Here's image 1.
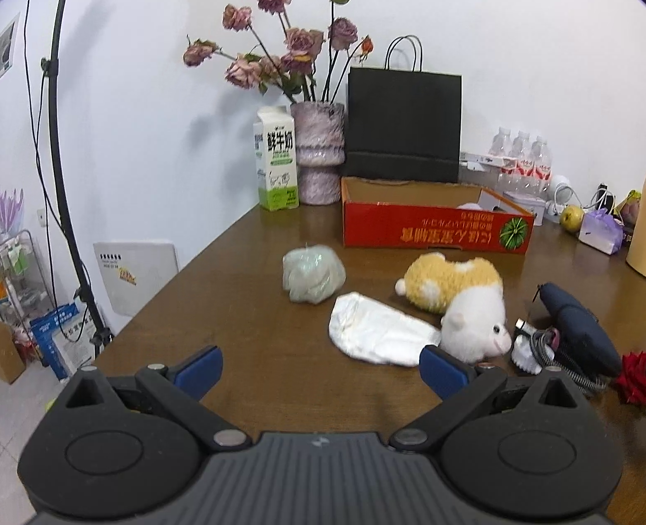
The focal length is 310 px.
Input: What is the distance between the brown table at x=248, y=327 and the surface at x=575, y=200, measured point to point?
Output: The brown table at x=248, y=327 and the surface at x=575, y=200 sit about 35.6 inches from each other.
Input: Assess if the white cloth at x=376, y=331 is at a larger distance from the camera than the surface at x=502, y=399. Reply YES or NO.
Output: YES
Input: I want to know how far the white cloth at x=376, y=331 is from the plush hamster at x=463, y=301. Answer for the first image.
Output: The Euclidean distance from the white cloth at x=376, y=331 to the plush hamster at x=463, y=301 measures 3.2 inches.
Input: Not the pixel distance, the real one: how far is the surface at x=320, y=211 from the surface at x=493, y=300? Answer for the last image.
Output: The real-world distance between the surface at x=320, y=211 and the surface at x=493, y=300 is approximately 18.6 inches.
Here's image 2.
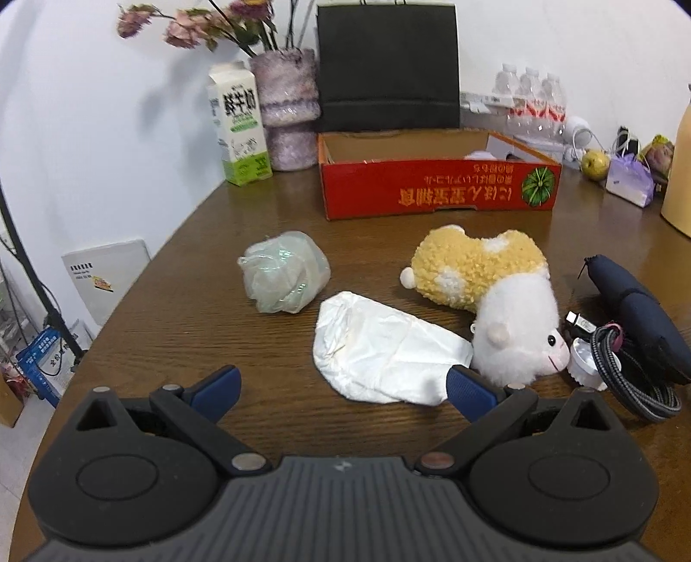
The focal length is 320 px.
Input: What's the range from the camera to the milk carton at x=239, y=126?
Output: In this image, the depth of the milk carton at x=239, y=126 is roughly 19.6 inches.
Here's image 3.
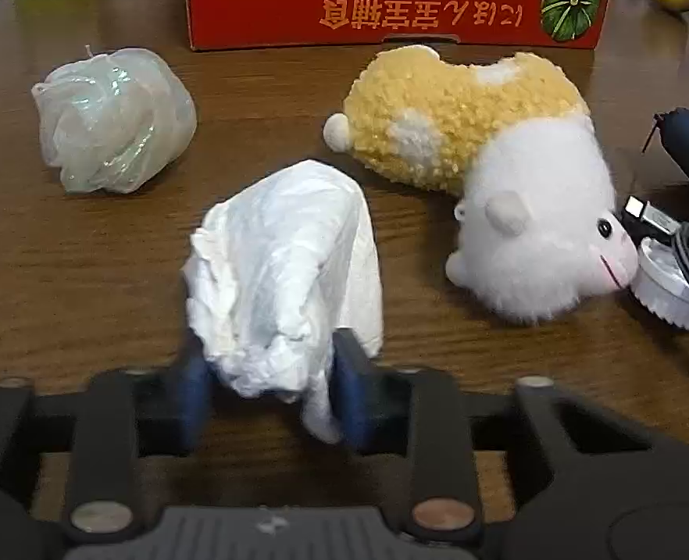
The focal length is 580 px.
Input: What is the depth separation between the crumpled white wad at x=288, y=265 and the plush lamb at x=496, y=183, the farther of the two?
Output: The depth of the plush lamb at x=496, y=183 exceeds that of the crumpled white wad at x=288, y=265 by 2.1 inches.
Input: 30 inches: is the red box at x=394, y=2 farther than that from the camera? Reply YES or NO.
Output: NO
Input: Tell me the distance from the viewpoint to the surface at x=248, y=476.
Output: From where the picture was taken, the surface at x=248, y=476 is about 5.8 inches away.
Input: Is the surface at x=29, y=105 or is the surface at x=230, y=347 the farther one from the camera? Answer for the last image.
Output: Seen from the camera, of the surface at x=29, y=105 and the surface at x=230, y=347 the further one is the surface at x=29, y=105.
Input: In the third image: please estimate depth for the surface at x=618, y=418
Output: The surface at x=618, y=418 sits 3.5 inches from the camera.
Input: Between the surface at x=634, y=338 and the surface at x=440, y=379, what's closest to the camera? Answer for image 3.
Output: Of the surface at x=634, y=338 and the surface at x=440, y=379, the camera is closer to the surface at x=440, y=379.
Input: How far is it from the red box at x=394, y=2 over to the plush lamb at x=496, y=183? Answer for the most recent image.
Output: A straight line from the red box at x=394, y=2 to the plush lamb at x=496, y=183 would be 9.4 inches long.
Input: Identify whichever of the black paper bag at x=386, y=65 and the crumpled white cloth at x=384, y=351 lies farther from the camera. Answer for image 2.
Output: Checking the black paper bag at x=386, y=65 against the crumpled white cloth at x=384, y=351, the farther from the camera turns out to be the black paper bag.
